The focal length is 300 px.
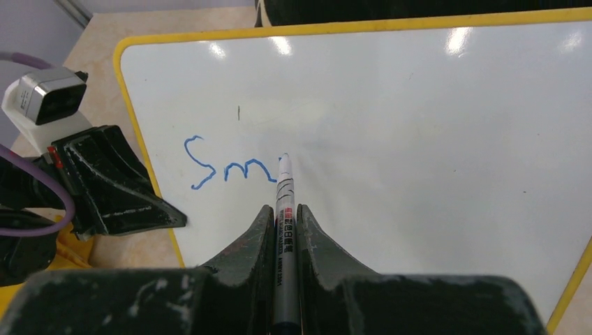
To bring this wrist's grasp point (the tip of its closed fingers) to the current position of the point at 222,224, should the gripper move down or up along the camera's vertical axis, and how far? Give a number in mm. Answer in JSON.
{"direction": "down", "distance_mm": 32}

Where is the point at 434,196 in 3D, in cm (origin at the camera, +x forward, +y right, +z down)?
(21.3, 9.8, 1.9)

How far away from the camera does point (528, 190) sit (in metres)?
0.193

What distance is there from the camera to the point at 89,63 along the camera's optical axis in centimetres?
62.0

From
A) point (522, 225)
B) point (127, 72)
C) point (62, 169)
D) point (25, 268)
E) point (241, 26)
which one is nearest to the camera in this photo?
point (522, 225)

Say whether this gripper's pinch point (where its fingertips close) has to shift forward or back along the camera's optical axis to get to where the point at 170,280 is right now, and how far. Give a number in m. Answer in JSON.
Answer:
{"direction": "back", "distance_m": 0.116}

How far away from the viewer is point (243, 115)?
228mm

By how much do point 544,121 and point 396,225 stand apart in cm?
11.4

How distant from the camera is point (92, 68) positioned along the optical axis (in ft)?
2.000

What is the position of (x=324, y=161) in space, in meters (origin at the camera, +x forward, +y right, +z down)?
(0.226, 0.021, -0.006)

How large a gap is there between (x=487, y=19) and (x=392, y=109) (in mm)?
67

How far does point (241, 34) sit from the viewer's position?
7.88 inches

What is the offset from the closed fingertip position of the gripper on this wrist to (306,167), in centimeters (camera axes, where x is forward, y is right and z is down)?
(8.4, 1.2, -2.2)

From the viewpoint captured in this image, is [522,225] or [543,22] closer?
[543,22]

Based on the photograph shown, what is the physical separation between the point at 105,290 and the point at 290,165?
16.5 centimetres

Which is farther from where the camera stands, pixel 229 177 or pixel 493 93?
pixel 229 177

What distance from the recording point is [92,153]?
275 mm

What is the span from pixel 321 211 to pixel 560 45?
17.9 centimetres

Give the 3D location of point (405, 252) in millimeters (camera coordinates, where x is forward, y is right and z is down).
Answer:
(243, 88, 67)

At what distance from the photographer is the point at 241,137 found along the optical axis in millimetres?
238

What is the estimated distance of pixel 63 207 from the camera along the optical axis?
0.288 meters

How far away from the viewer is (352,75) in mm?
192

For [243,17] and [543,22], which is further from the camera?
[243,17]

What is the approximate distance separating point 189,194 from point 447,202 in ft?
0.719

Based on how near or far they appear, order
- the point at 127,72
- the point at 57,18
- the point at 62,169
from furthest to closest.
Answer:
the point at 57,18 → the point at 62,169 → the point at 127,72

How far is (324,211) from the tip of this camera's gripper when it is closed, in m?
0.102

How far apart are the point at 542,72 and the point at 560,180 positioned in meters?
0.070
